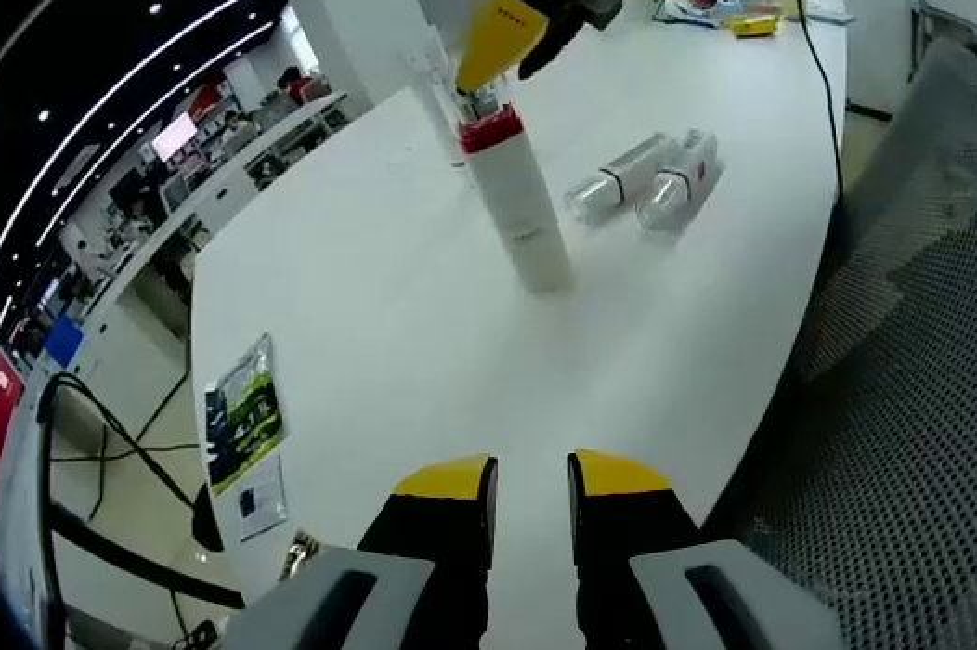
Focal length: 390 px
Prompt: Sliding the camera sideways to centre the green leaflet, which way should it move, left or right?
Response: Left

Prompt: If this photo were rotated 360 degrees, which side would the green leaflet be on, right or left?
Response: Left

